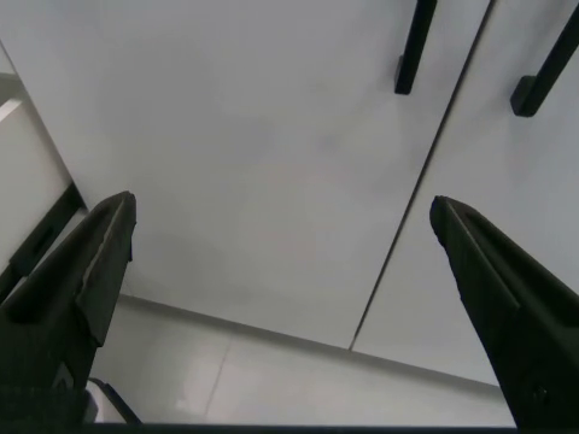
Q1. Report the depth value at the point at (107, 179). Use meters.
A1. About 0.476 meters.

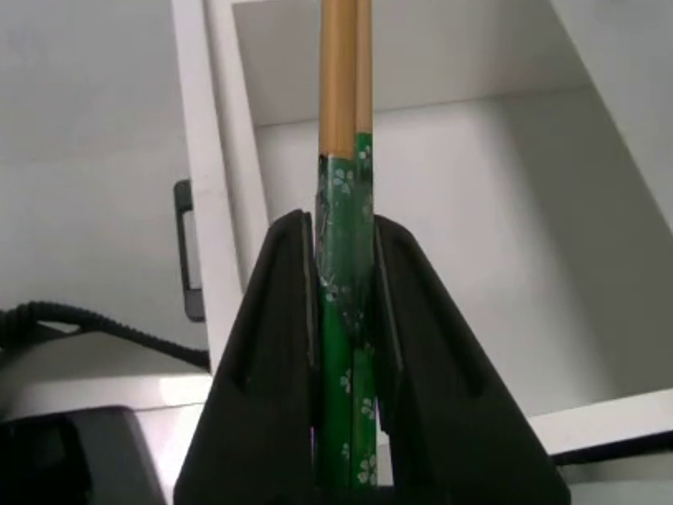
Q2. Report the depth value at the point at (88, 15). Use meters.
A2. About 1.024 meters.

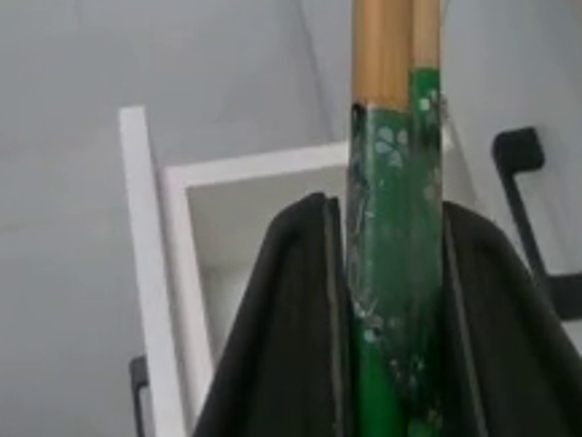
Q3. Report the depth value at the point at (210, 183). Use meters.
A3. About 0.615 meters.

